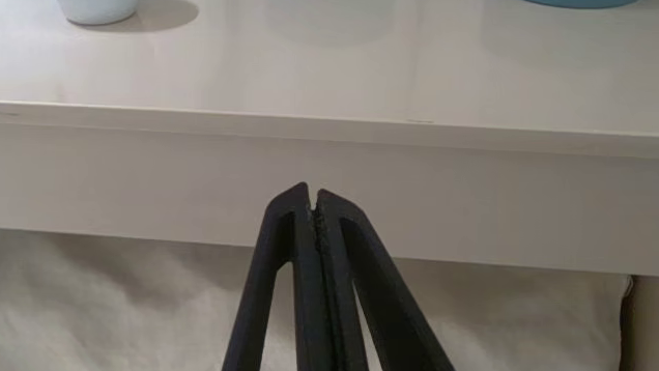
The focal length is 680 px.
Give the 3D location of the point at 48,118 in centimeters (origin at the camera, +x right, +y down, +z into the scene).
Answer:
(-17.7, -4.2, 41.1)

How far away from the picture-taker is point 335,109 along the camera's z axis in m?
0.409

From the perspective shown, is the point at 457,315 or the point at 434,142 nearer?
the point at 434,142

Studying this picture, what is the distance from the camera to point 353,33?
0.507 meters

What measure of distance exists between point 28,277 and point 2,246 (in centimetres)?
5.4

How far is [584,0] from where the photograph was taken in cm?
55.0

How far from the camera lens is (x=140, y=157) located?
0.423 meters

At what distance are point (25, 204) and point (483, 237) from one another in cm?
31.1

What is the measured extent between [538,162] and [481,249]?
2.85 inches

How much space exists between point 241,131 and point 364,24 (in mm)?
164

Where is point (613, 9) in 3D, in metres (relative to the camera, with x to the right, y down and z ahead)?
(0.213, -0.132, 0.552)

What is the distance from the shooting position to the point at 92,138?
0.417 metres

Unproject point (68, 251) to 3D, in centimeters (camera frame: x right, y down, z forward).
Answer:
(-29.7, 7.4, 73.8)

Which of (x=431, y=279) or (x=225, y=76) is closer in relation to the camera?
(x=225, y=76)

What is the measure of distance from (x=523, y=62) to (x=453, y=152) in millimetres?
104

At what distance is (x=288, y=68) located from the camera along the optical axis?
45.5cm

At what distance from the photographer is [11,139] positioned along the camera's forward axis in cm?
42.1

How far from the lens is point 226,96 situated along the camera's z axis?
419mm

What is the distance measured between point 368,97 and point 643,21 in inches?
9.49

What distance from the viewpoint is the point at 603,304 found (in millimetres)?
721

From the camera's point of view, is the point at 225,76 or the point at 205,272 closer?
the point at 225,76
